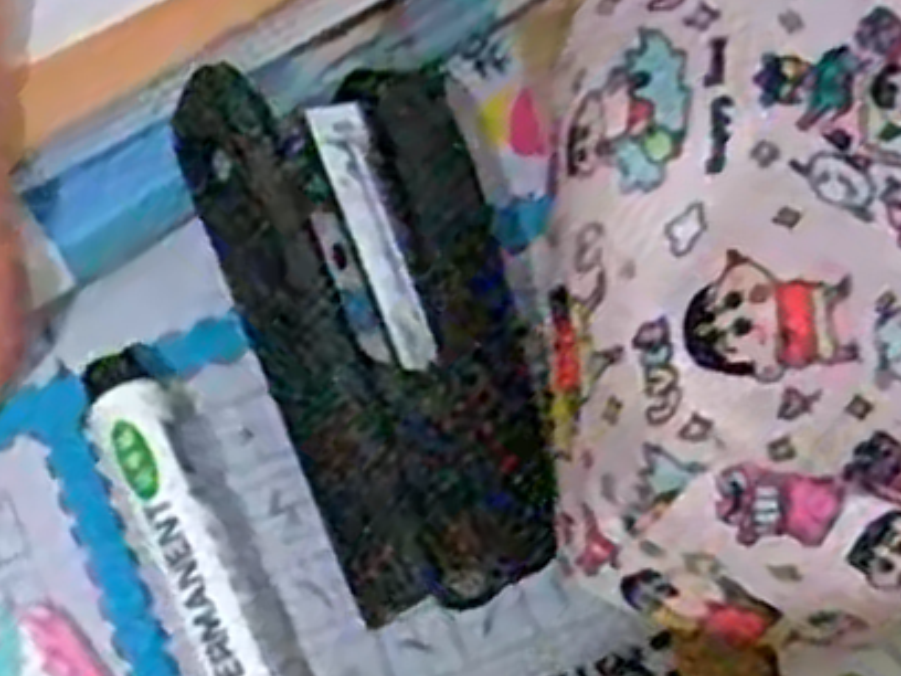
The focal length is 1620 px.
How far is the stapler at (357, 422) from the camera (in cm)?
33.6
